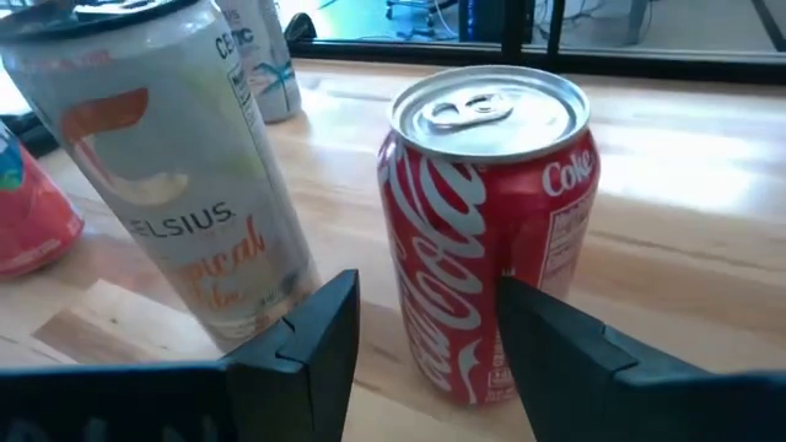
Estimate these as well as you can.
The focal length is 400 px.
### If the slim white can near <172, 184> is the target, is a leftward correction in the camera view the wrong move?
no

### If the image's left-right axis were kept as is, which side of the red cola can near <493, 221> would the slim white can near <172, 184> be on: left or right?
left

